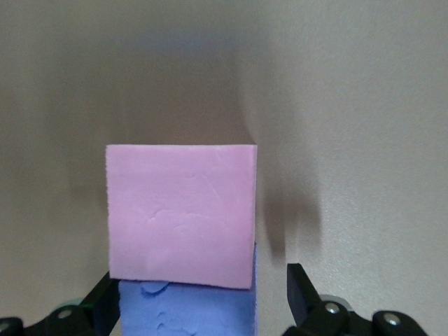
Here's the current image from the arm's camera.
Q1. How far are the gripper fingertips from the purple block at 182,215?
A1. 0.069m

